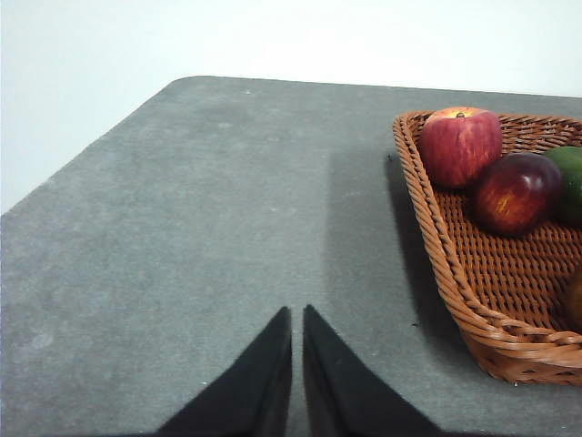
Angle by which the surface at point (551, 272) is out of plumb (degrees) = 89
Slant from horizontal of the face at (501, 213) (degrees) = 87
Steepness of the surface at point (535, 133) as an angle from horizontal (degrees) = 73
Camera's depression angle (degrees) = 34
